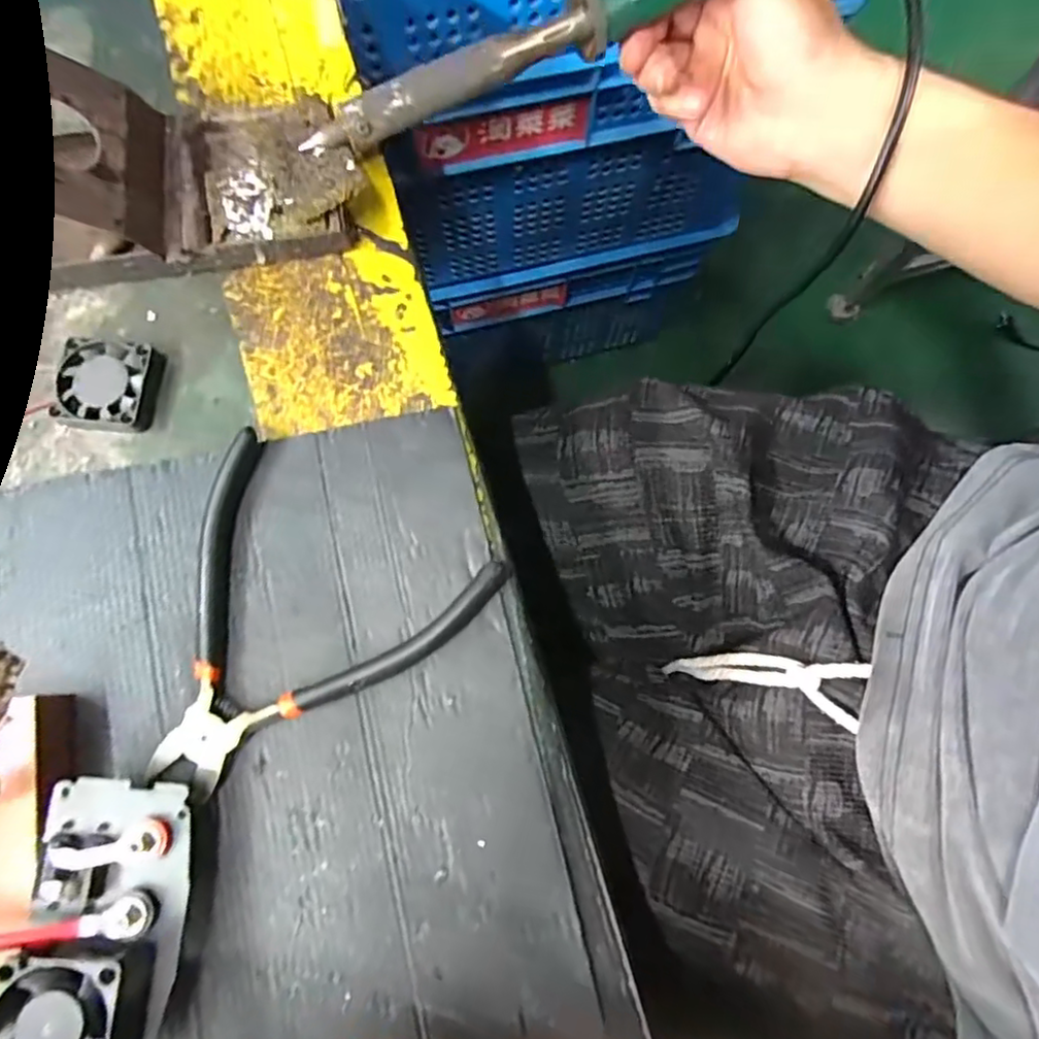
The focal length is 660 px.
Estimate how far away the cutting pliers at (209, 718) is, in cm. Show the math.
Edge pixels: (138, 785), (509, 569)
Physical size across the line of sight ≈ 17.9 cm
Apparent size = sqrt((509 - 138)^2 + (785 - 569)^2) = 429 px
Distance from the camera = focal length * physical size / apparent size = 660 * 17.9 / 429 = 27.5 cm
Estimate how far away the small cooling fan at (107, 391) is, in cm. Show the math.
Edge pixels: (54, 383), (161, 383)
Physical size across the line of sight ≈ 4.9 cm
Apparent size = 161 - 54 = 107 px
Distance from the camera = focal length * physical size / apparent size = 660 * 4.9 / 107 = 30.2 cm
